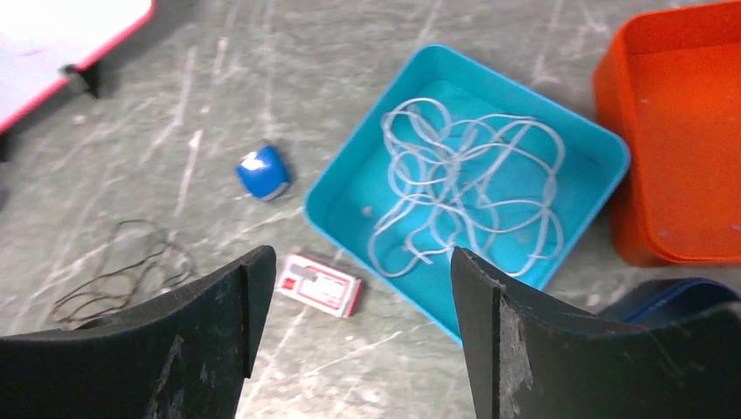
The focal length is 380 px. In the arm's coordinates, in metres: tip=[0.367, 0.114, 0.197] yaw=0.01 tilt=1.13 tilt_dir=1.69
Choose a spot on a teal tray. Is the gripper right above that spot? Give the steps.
Teal tray: pixel (354, 201)
Where the gripper would land: (421, 281)
Offset right in the picture ≈ -0.060 m
Offset up in the picture ≈ 0.075 m
Picture right, in the arm's axes = (cos(yaw), sin(yaw)) = (cos(0.01), sin(0.01)) = (1.000, 0.010)
Picture up, in the arm's axes = (-sin(yaw), cos(yaw)) = (-0.010, 1.000)
Move = offset right * picture right + offset up * picture up = -0.060 * (1.000, 0.010) + 0.075 * (-0.010, 1.000) = (-0.061, 0.074) m
Target = tip + move = (0.367, 0.114) + (-0.061, 0.074) = (0.306, 0.188) m
Length of the move = sqrt((-0.061)^2 + 0.074^2) = 0.096 m
Lined up (within 0.02 m)? 0.096 >= 0.02, so no
